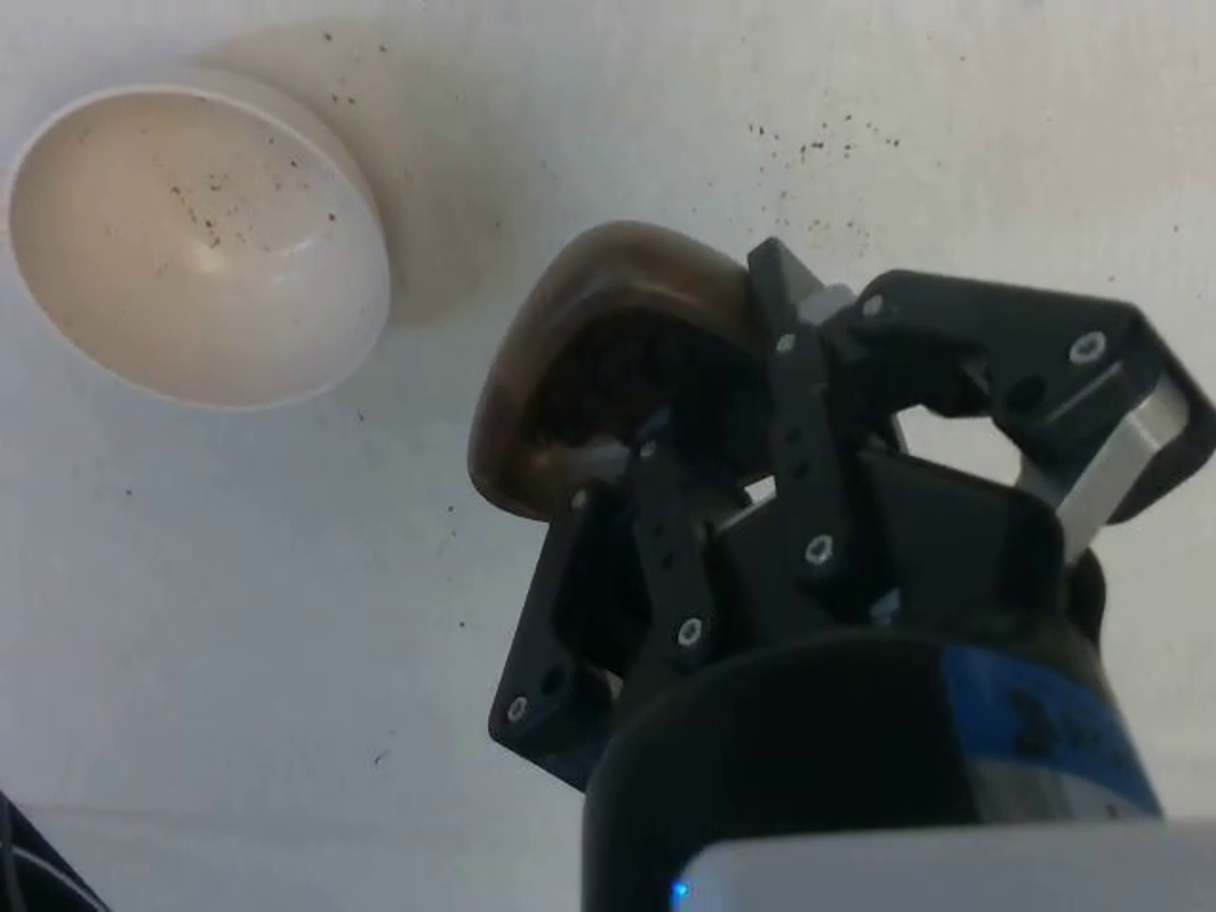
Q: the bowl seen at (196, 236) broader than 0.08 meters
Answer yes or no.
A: yes
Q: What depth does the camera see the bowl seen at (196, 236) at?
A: 42.0 centimeters
